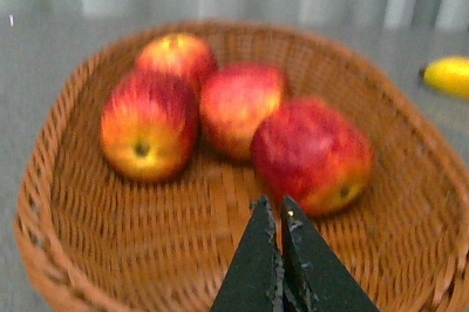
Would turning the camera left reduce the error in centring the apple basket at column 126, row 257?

Yes.

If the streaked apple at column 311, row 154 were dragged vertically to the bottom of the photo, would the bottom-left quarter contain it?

No.

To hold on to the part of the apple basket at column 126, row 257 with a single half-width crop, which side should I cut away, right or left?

Right.

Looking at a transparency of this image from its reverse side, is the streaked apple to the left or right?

Left.

